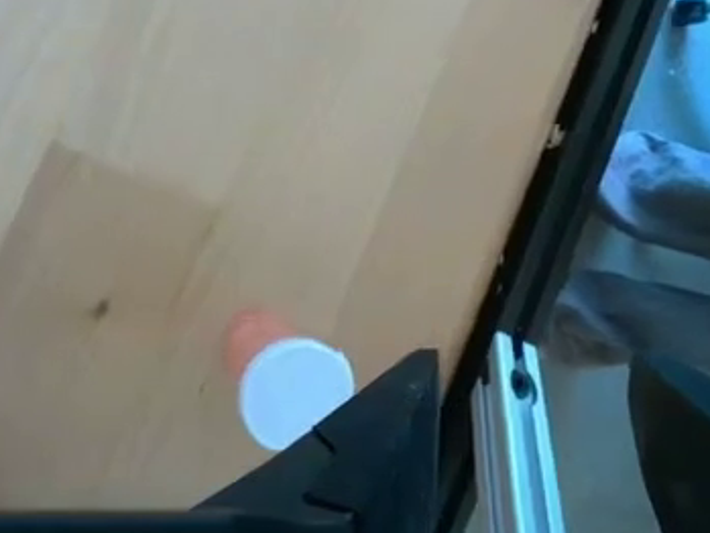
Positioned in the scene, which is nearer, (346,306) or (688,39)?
(346,306)

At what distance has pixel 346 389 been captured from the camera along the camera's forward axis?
15.1 cm

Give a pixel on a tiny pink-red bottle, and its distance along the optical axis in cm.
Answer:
(287, 391), 14.7 cm

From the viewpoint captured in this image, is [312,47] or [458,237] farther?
[458,237]

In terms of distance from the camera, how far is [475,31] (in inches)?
8.67

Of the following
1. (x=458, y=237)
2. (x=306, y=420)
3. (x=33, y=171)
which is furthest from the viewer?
(x=458, y=237)

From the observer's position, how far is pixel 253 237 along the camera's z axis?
201 mm

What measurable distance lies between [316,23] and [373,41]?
1.8 centimetres

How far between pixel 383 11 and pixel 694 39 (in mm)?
1264

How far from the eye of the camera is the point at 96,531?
38mm

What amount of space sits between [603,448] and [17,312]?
1252mm

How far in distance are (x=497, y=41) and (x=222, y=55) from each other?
9.2 cm

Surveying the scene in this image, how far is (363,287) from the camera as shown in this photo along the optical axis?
0.700 ft

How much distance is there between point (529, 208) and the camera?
0.230m

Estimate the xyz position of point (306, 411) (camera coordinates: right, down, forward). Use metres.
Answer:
(-0.010, 0.032, 0.147)

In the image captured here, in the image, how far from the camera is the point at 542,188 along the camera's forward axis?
229 millimetres

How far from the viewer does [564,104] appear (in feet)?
0.769

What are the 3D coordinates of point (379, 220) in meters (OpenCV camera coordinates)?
(0.009, -0.015, 0.214)
